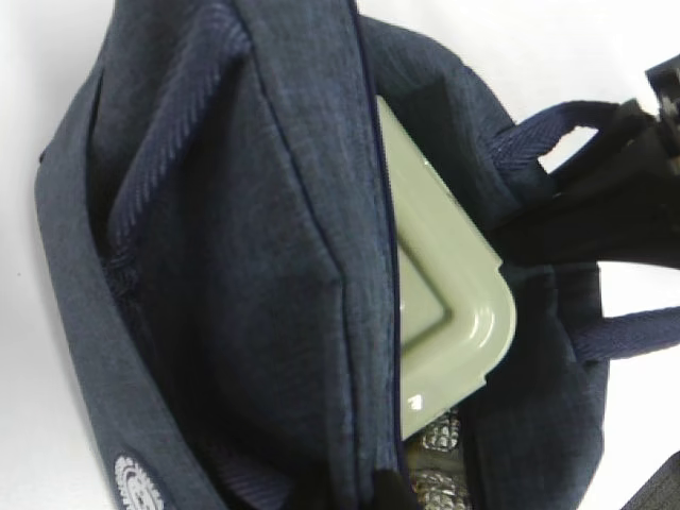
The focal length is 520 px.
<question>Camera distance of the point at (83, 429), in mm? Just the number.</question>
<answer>270</answer>
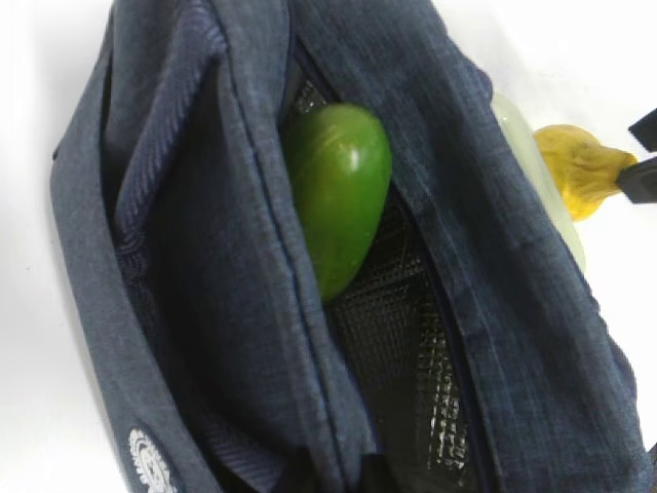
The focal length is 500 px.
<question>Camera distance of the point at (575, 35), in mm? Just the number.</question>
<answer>489</answer>
